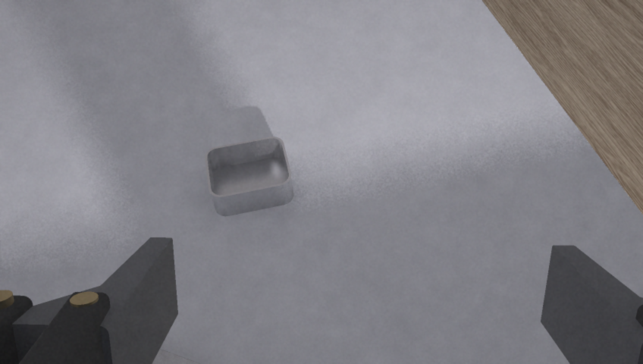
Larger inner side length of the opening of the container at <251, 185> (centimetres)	7.8 cm
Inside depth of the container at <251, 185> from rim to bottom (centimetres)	3.1 cm
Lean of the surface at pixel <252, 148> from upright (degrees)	0°
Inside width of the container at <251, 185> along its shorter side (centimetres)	6.2 cm
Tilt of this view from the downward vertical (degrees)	38°
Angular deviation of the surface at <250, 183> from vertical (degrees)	90°
